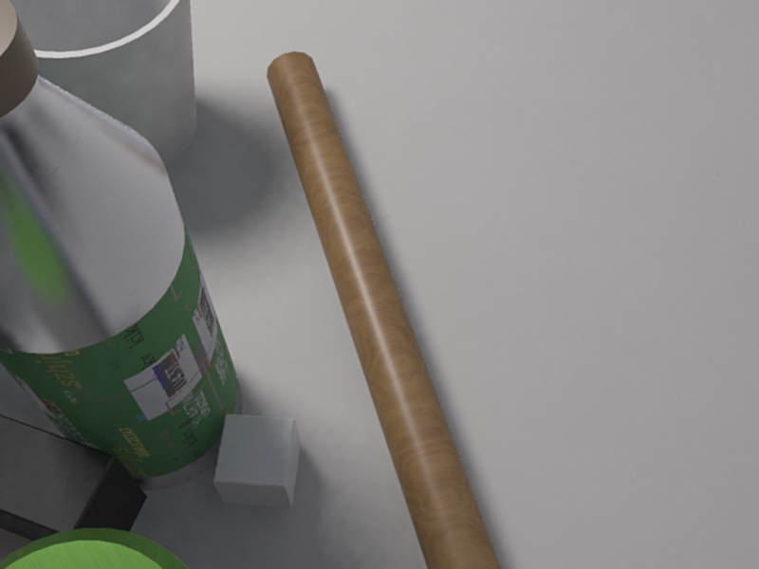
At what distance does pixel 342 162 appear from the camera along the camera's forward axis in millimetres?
383

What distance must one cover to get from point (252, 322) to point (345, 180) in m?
0.074

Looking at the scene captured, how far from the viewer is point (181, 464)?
1.038ft

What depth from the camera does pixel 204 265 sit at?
38.3cm

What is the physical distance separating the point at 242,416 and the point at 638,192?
0.214m

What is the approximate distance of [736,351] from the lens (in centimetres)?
36.1

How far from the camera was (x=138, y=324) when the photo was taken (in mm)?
234

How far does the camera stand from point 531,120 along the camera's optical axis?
426 mm

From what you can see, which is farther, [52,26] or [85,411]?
[52,26]

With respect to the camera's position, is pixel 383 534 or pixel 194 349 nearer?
pixel 194 349

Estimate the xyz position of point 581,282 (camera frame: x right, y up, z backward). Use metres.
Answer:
(0.089, 0.001, -0.378)

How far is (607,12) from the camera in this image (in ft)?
1.526

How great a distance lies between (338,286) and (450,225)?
6.8 cm

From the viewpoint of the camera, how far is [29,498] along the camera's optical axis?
28.1 cm

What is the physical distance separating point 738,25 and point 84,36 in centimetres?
33.8

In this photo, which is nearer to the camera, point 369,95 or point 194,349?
point 194,349

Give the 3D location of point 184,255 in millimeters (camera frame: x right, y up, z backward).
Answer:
(-56, 8, -246)

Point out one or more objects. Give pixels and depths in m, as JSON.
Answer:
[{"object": "cube", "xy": [257, 461], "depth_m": 0.309}]
